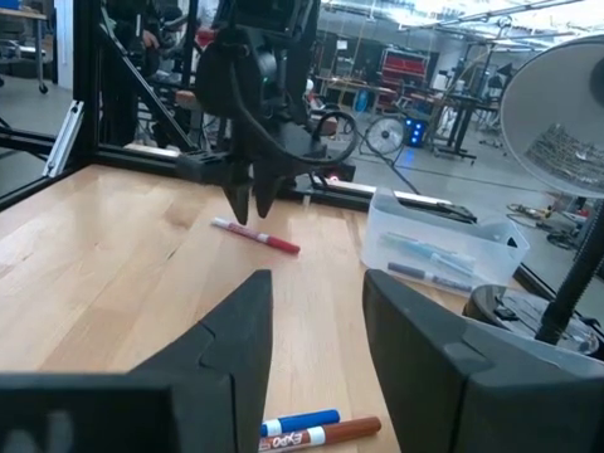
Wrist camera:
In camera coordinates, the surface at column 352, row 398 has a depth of 33.5 centimeters.
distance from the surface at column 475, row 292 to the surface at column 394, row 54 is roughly 374.4 centimeters
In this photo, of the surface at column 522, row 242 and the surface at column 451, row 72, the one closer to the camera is the surface at column 522, row 242.
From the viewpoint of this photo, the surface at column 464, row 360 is 6.3 centimeters away.
